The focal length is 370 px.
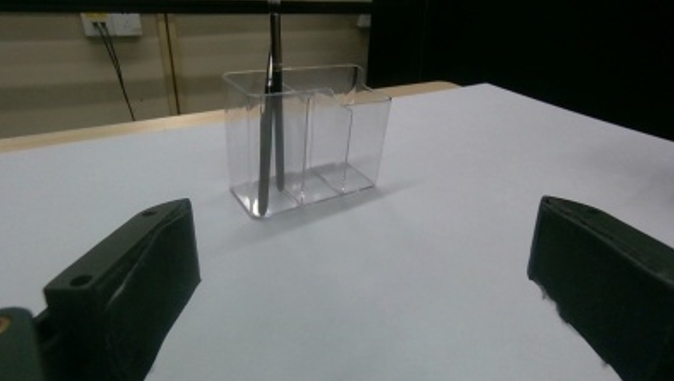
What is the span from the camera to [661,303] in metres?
0.062

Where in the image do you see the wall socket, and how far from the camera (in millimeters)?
(112, 24), 1193 millimeters

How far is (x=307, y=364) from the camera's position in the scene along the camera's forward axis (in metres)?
0.190

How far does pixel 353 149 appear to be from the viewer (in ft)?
1.016

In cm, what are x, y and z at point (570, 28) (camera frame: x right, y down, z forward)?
(65.9, -45.9, 105.6)

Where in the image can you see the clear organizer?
[307,139]

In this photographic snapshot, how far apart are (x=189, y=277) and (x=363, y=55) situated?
1.991m

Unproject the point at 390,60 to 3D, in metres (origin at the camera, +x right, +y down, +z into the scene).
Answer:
(0.221, -0.534, 1.523)

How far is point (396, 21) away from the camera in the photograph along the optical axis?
56.75 inches

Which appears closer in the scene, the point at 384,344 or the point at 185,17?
the point at 384,344

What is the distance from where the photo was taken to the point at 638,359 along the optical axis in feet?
0.218

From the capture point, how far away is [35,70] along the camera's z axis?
3.706 feet

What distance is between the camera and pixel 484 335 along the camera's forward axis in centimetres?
21.7

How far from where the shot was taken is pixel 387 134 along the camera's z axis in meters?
0.466

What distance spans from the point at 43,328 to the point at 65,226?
25.5cm

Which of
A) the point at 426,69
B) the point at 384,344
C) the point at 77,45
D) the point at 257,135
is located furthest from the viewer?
the point at 426,69

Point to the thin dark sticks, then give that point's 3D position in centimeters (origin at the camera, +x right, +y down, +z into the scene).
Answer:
(272, 105), at (-4.3, -5.7, 24.7)

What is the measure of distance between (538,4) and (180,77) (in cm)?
126.7

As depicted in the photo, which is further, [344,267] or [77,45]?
[77,45]

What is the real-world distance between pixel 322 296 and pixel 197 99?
4.829 ft
